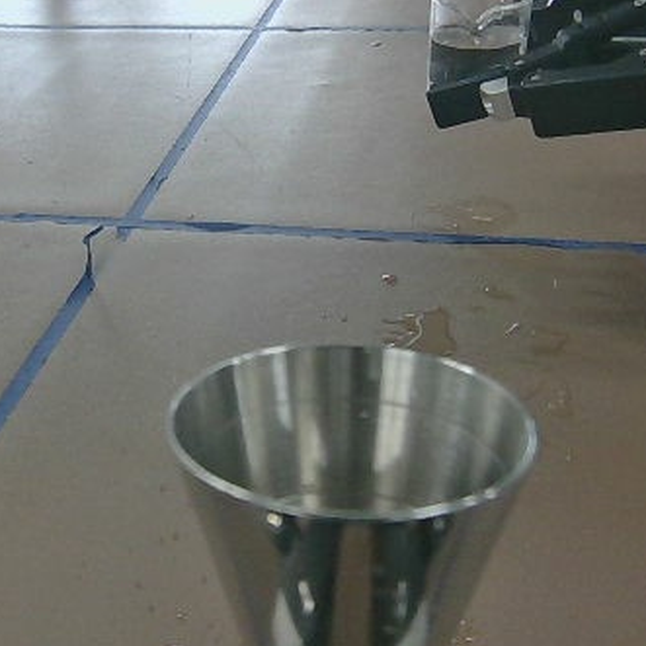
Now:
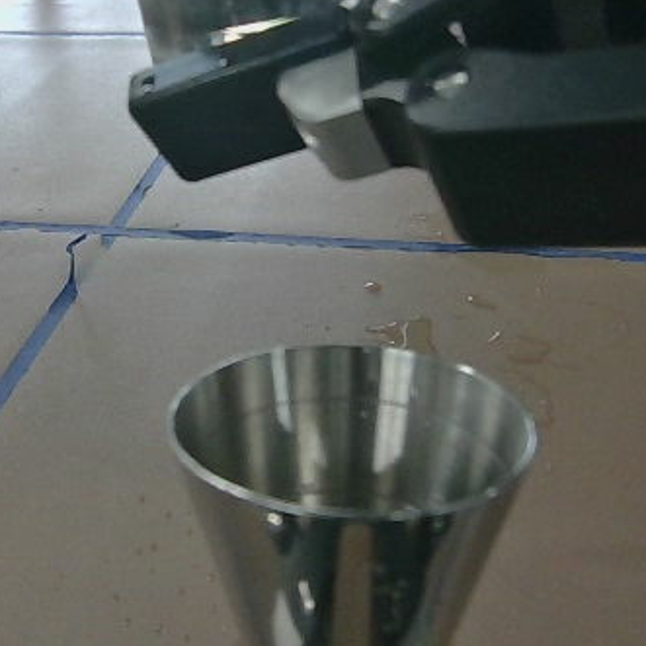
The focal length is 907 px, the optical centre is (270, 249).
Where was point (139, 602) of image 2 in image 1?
[161, 590]
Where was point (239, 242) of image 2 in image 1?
[254, 235]
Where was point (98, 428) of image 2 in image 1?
[117, 418]
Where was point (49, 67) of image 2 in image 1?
[62, 60]
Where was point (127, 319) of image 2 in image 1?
[145, 310]
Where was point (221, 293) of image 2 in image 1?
[238, 285]
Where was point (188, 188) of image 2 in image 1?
[202, 180]
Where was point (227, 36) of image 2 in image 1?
moved
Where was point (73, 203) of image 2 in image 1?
[88, 196]
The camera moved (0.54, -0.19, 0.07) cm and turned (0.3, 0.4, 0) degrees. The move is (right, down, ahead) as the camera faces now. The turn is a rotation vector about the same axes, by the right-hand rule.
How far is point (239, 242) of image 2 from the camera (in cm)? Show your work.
In image 1: (254, 235)
Lens distortion: small
Corrected for the turn = (254, 235) rotated by (-0.3, -0.4, 0) degrees = (248, 240)
Disparity in x = 248 - 239 = 9 px, too small to triangulate
Estimated depth: about 53.9 cm
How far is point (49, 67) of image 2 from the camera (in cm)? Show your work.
In image 1: (62, 60)
Lens distortion: small
Corrected for the turn = (62, 60) rotated by (-0.3, -0.4, 0) degrees = (56, 65)
Disparity in x = 56 - 49 = 7 px, too small to triangulate
Estimated depth: about 84.3 cm
